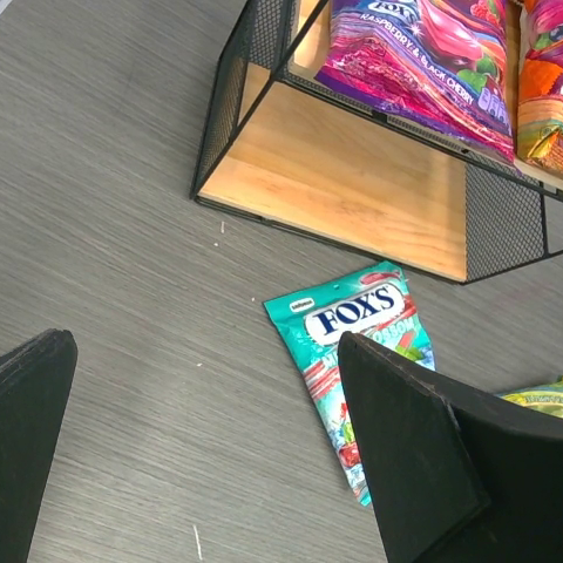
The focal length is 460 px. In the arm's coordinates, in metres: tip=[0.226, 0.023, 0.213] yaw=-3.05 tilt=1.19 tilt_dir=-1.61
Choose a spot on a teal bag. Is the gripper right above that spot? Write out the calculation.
Teal bag: at (370, 302)
Spot straight below the gripper: (117, 386)
Offset right in the image ≈ 0.203 m
Offset up in the image ≈ 0.073 m
Image right, in the arm's axes = (cos(yaw), sin(yaw)) = (cos(-3.05), sin(-3.05)) = (-0.996, -0.091)
Image up, in the arm's axes = (-sin(yaw), cos(yaw)) = (0.091, -0.996)
Move = offset right × image right + offset up × image up = 0.203 × (-0.996, -0.091) + 0.073 × (0.091, -0.996) = (-0.196, -0.091) m
New position = tip + move = (0.226, 0.023) + (-0.196, -0.091) = (0.030, -0.068) m
Length of the move = √((-0.196)² + (-0.091)²) = 0.216 m
Lined up (within 0.02 m)? 0.216 ≥ 0.02, so no
